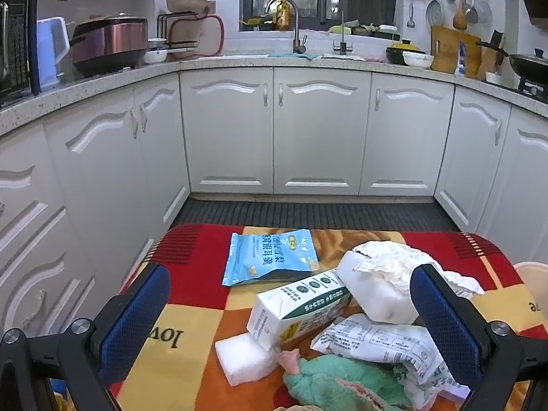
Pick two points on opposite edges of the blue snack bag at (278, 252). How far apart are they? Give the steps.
Real size ≈ 11.7 cm
Edge pixels: (227, 261), (314, 247)
Apparent size = √((314 - 227)² + (261 - 247)²) = 88 px
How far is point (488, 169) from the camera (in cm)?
101.0
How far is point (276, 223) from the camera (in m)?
1.359
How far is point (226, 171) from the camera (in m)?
1.457
